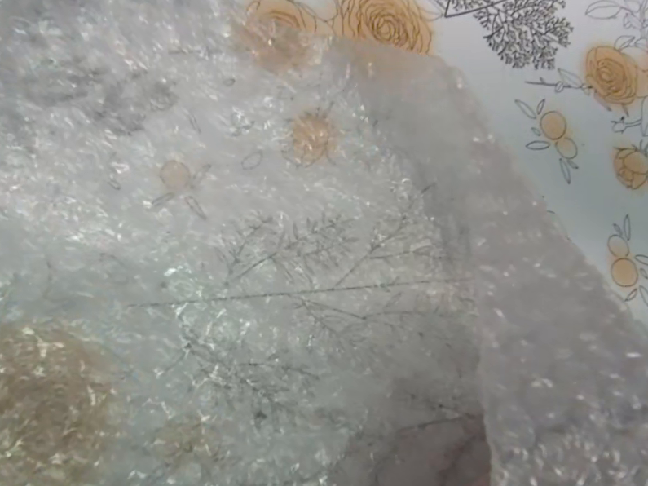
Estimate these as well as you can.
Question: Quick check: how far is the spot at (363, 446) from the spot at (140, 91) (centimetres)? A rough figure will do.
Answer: 13 centimetres

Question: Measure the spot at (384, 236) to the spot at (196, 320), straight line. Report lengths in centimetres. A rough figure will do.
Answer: 7 centimetres

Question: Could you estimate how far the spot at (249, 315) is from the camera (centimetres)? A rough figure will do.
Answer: 17 centimetres

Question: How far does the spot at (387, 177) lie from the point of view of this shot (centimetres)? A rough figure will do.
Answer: 20 centimetres

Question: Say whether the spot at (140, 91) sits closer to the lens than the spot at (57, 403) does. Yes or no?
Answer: no

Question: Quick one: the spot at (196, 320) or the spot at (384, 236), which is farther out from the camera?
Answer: the spot at (384, 236)

